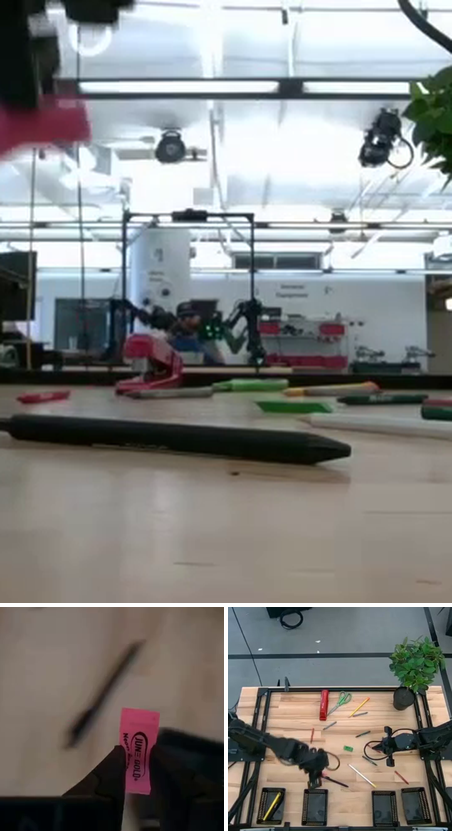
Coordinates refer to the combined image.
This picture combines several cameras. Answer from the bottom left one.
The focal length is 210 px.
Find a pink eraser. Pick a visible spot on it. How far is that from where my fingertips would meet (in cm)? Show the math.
Where the fingertips would meet: at (139, 757), depth: about 11.0 cm
Pink eraser: at (138, 751), depth: about 10.2 cm
Ahead = object depth - fingertip depth = 10.2 - 11.0 = -0.8 cm
Right of the fingertips: about -0.1 cm
Down from the fingertips: about -0.4 cm
Total distance = sqrt(ahead^2 + right^2 + down^2) = sqrt((-0.8)^2 + (-0.1)^2 + (-0.4)^2) = 0.9 cm
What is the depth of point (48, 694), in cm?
21.5
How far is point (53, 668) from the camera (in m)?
0.22
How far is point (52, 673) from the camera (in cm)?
21.6
